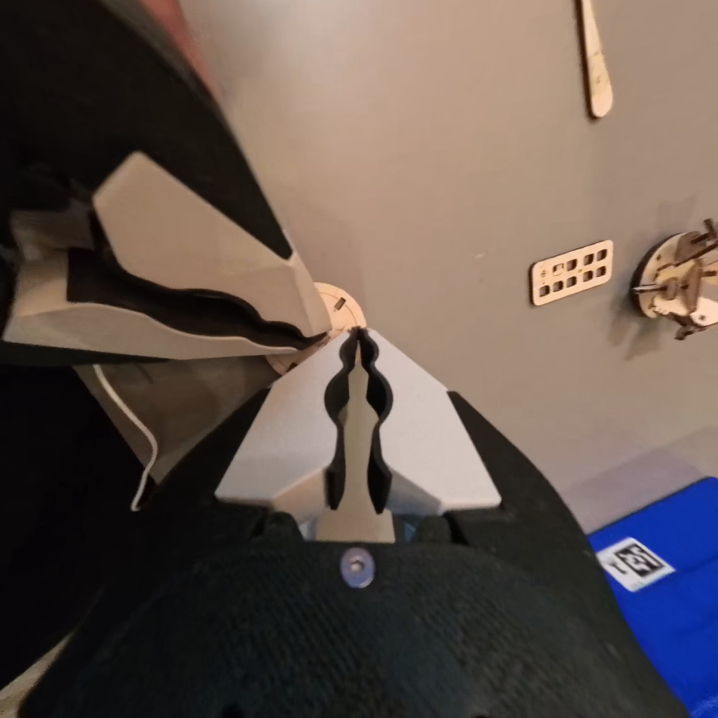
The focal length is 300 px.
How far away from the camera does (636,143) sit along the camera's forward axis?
0.16 meters

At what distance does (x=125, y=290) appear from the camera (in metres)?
0.08

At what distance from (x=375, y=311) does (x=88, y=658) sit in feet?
0.46

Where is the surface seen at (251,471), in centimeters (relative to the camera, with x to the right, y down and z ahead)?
(-2.5, 2.6, 7.0)

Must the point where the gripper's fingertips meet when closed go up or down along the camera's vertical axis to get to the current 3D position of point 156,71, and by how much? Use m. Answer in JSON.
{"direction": "up", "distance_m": 0.027}

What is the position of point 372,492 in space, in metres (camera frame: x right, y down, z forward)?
(0.004, 0.037, 0.083)

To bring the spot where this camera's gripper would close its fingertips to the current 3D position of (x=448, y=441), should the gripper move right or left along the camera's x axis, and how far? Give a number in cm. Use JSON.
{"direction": "right", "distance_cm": 2.3}

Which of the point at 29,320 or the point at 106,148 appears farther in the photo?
the point at 29,320

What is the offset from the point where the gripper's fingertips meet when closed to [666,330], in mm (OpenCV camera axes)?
(217, -5, 60)

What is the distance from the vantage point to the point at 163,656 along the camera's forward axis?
0.134 ft

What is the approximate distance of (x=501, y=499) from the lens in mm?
64

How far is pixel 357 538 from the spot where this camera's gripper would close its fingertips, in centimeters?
14.7

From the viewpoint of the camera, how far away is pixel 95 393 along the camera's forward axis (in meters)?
0.14

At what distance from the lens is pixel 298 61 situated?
117 millimetres

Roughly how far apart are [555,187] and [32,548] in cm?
30.3

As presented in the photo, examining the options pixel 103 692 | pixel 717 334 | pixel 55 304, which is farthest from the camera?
pixel 717 334

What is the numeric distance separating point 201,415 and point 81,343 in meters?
0.08

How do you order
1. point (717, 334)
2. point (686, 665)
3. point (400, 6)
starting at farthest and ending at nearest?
point (717, 334), point (686, 665), point (400, 6)

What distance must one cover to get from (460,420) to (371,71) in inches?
5.65

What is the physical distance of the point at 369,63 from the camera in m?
0.12

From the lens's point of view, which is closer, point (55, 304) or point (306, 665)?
point (306, 665)

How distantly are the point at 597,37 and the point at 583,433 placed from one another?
0.755 feet

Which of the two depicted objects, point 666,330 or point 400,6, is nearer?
point 400,6

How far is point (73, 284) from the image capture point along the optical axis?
0.233 ft

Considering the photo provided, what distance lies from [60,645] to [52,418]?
137 millimetres

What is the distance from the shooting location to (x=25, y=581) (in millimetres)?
133

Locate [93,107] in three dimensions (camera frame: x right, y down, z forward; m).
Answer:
(-0.038, -0.037, 0.044)
